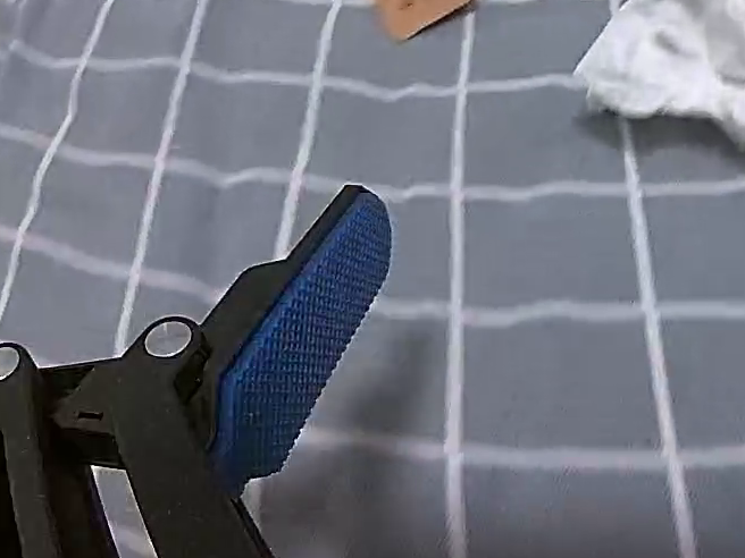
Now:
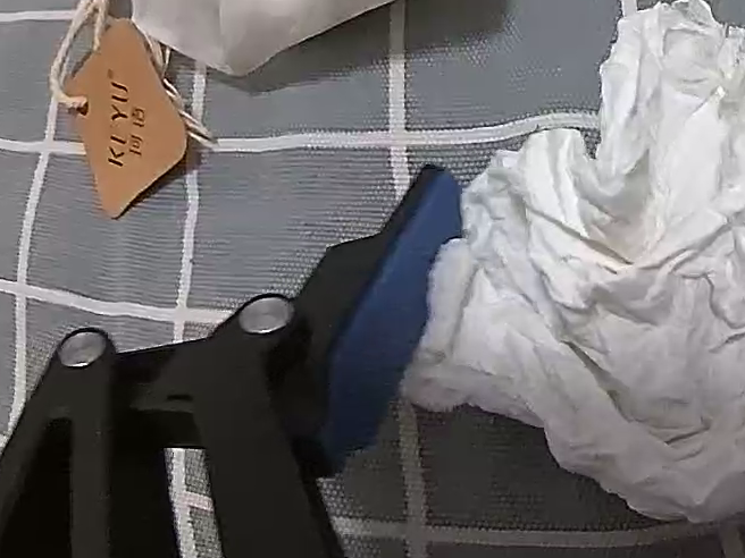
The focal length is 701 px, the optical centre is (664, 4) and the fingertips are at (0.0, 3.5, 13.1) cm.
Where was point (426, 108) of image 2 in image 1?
out of view
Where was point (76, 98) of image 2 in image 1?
out of view
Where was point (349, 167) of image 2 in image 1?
[585, 8]
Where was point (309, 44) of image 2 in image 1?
out of view
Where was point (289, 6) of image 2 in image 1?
out of view
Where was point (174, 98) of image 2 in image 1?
out of view
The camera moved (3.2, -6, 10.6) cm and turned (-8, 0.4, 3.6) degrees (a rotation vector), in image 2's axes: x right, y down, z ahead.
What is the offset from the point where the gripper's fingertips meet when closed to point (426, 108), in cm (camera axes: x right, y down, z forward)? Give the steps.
Match in image 1: out of view, so can't triangulate
Estimated depth ≈ 13.1 cm
Right of the camera ≈ -4.7 cm
Down from the camera ≈ 2.0 cm
Offset = (right, down, depth) - fingertips = (-4.7, 2.0, 13.1) - (0.0, 3.5, 13.1) = (-4.7, -1.5, 0.0) cm
Between the fingers? maybe
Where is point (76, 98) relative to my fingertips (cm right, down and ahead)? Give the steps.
Match in image 1: out of view, so can't triangulate
Estimated depth ≈ 11.8 cm
Right of the camera ≈ -13.6 cm
Down from the camera ≈ 2.2 cm
Offset = (right, down, depth) - fingertips = (-13.6, 2.2, 11.8) - (0.0, 3.5, 13.1) = (-13.6, -1.3, -1.3) cm
Between the fingers? no
